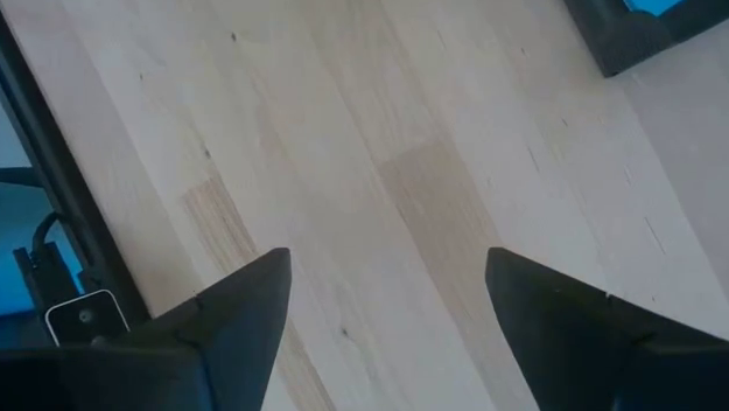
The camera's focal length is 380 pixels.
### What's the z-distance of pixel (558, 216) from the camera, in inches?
8.4

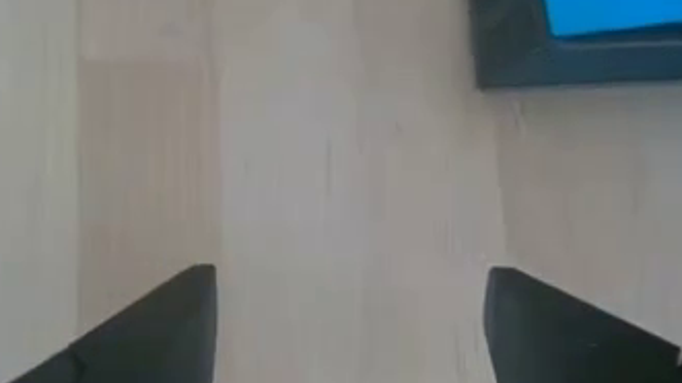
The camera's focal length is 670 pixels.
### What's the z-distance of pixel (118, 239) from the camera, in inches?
8.3

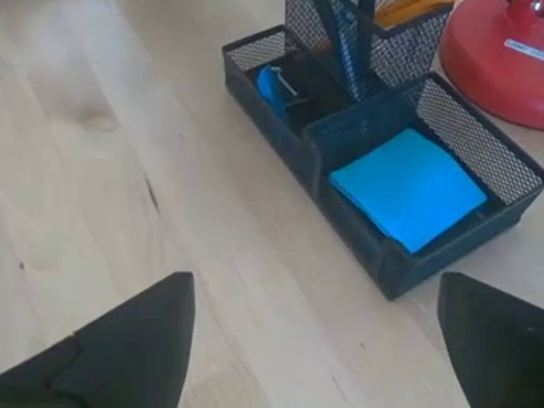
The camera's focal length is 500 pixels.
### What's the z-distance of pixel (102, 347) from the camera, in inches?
2.7

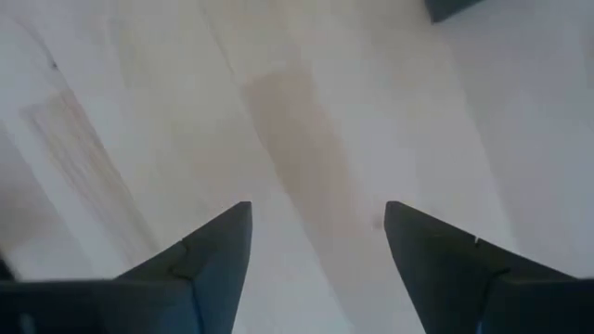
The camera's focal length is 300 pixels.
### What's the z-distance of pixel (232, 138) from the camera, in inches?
7.7

